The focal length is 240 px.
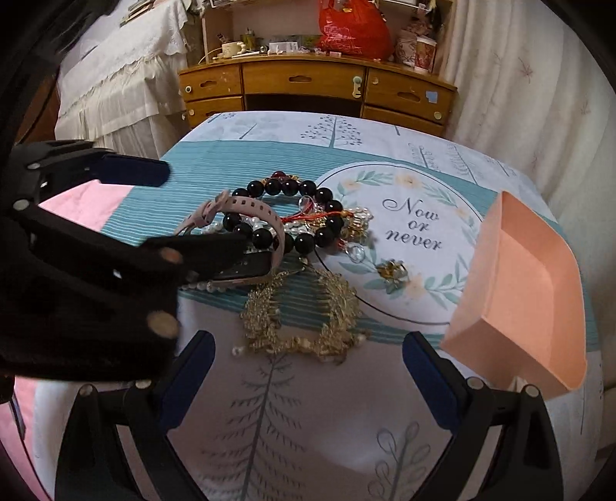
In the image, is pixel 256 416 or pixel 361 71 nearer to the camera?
pixel 256 416

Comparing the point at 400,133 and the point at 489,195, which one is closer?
the point at 489,195

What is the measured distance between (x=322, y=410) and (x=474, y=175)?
0.35 meters

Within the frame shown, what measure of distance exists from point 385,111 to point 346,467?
984 millimetres

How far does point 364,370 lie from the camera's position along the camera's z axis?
0.13 meters

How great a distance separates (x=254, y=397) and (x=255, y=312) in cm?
5.3

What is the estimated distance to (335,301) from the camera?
0.468 ft

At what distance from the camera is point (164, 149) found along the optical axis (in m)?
0.94

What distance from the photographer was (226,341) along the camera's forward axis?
0.446ft

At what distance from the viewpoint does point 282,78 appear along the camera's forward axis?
699mm

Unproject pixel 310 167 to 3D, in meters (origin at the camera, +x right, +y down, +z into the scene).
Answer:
(0.002, -0.108, 0.243)

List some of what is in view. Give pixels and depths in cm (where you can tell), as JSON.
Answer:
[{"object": "wooden desk", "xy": [316, 84], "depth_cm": 70.4}, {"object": "tray", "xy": [528, 292]}, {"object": "table", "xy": [300, 416], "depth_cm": 11.2}, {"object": "watch", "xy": [255, 266], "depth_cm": 14.8}, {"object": "gold comb", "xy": [303, 320], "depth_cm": 14.6}]

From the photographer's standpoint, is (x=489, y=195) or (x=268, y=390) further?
(x=489, y=195)

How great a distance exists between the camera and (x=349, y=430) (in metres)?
0.11

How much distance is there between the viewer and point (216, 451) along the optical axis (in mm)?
96

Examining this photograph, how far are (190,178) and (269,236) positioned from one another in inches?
6.05

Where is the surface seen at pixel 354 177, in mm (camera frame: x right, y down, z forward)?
(48, -92, 233)

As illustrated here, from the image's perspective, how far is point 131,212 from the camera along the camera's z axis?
207 millimetres
